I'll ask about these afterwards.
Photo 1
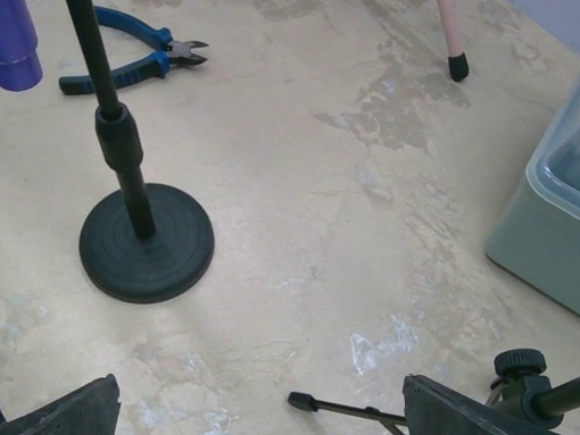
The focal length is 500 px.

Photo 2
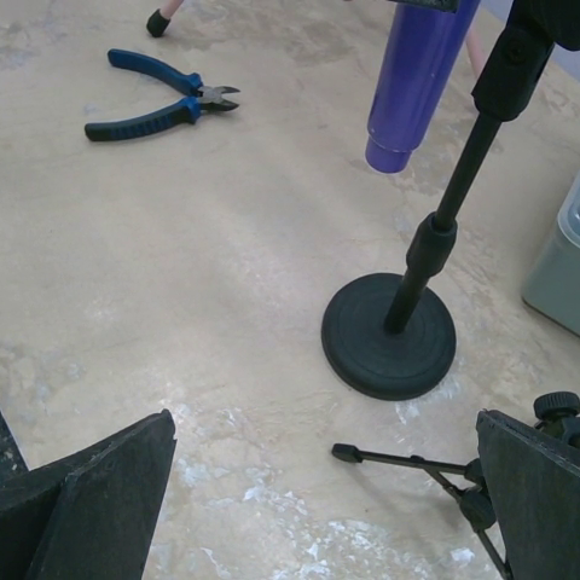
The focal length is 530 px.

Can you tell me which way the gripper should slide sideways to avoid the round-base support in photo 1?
Right

